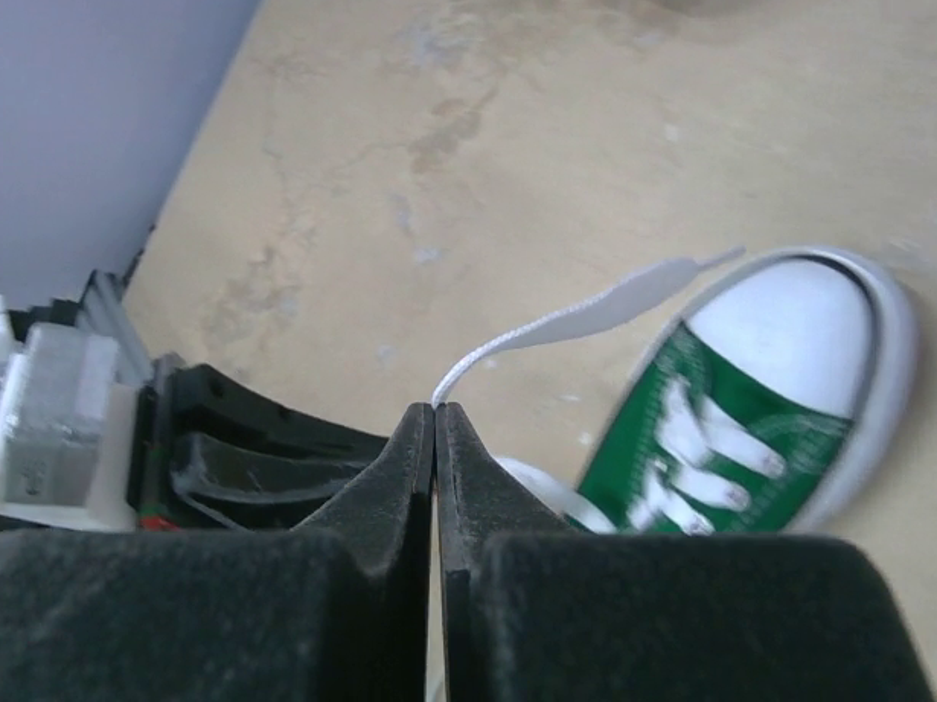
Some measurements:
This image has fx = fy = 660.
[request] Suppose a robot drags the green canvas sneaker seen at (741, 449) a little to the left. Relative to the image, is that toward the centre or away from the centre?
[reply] toward the centre
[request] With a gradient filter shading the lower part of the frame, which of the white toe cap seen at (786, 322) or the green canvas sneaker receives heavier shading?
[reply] the green canvas sneaker
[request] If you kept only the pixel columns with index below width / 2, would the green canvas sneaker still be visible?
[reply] no
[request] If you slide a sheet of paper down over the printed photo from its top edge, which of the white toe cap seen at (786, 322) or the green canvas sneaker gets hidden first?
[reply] the white toe cap
